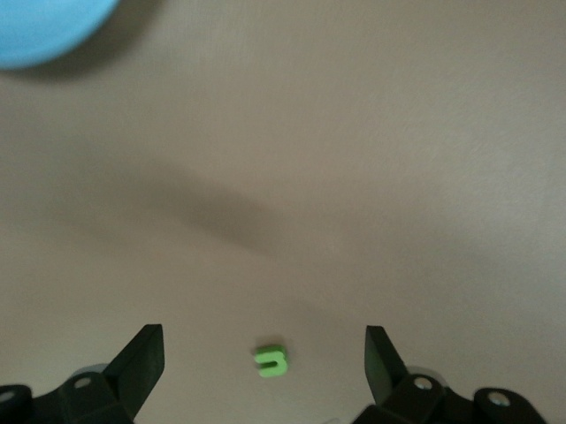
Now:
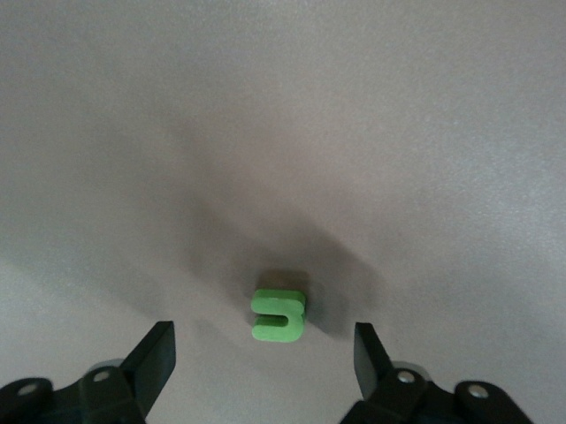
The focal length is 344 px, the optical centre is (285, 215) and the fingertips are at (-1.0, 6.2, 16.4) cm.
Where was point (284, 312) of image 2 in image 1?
[274, 359]
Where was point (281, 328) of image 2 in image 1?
[274, 368]
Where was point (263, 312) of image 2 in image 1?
[263, 361]
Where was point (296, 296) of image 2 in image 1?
[278, 349]
